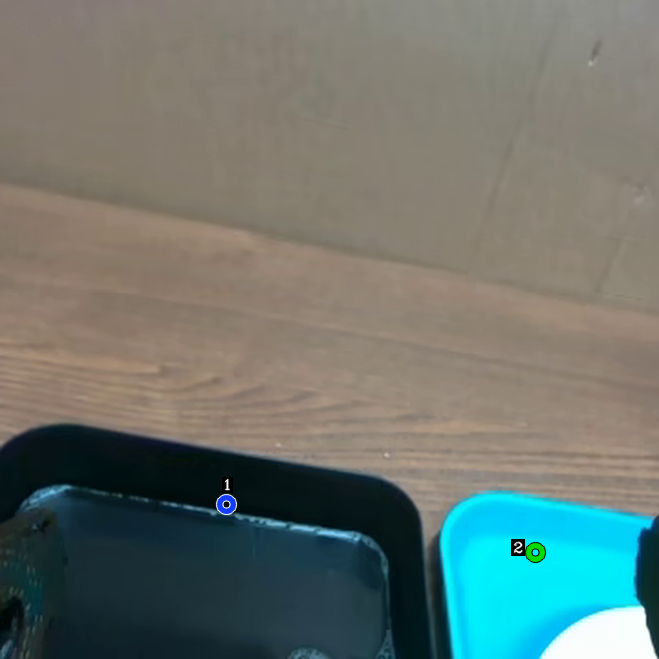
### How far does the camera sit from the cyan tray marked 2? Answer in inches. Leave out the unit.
12.6

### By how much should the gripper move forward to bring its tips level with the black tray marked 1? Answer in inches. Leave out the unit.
5.9

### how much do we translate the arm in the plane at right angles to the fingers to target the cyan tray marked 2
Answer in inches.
right: 3.9 / down: 7.0

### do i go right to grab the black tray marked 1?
no

